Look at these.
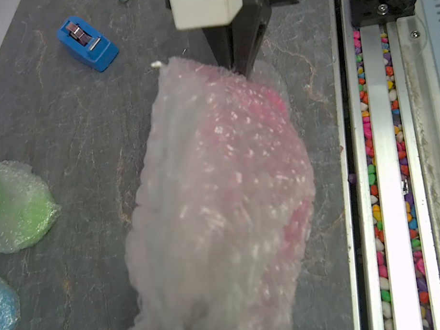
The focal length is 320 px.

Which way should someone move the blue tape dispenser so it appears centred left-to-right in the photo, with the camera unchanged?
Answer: Right.
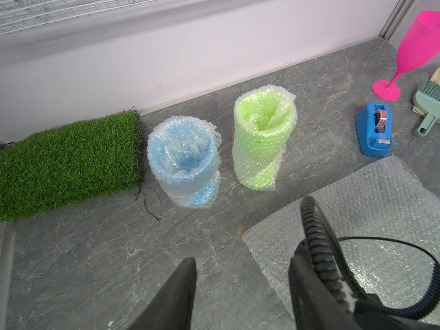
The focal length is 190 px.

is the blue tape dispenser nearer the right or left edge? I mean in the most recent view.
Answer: Right.
